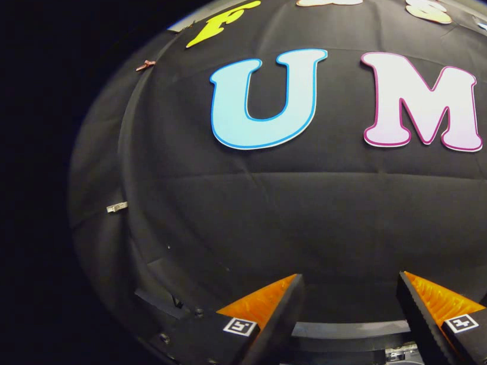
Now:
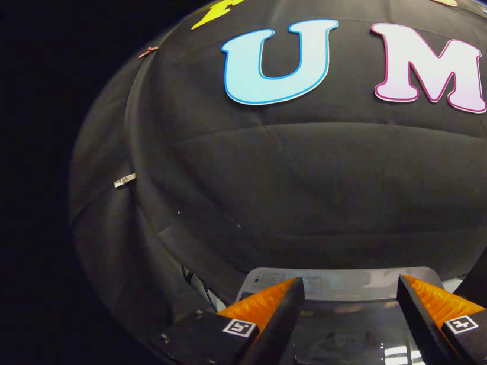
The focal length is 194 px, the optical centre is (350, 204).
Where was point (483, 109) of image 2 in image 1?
[479, 147]
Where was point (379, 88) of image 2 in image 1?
[369, 132]
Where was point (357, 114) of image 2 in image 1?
[345, 162]
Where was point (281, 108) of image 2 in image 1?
[267, 155]
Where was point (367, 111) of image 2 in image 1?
[356, 159]
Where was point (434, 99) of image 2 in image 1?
[427, 140]
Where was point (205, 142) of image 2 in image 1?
[192, 183]
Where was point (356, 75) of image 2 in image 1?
[345, 116]
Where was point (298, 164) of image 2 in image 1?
[285, 215]
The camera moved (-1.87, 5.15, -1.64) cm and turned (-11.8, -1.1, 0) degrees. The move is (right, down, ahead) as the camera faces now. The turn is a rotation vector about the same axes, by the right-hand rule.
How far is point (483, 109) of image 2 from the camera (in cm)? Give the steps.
Match in image 1: (479, 147)
Lens distortion: too large to triangulate
Depth by eye ≈ 42.0 cm
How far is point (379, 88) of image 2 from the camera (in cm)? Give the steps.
Match in image 1: (369, 132)
Lens distortion: too large to triangulate
Depth by eye ≈ 38.6 cm
